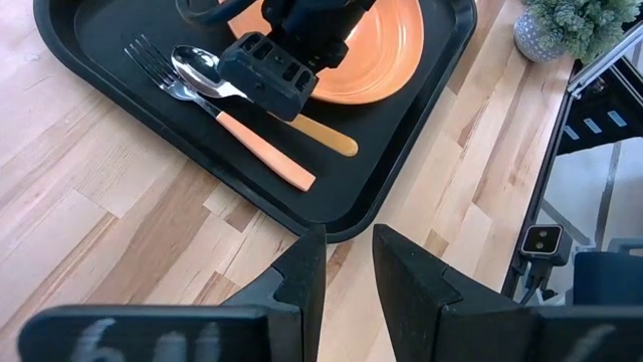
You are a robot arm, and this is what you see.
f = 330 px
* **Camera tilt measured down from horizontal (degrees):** 64°
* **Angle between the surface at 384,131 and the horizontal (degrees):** 1°
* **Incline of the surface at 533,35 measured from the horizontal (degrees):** 71°
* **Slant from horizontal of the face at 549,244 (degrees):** 80°
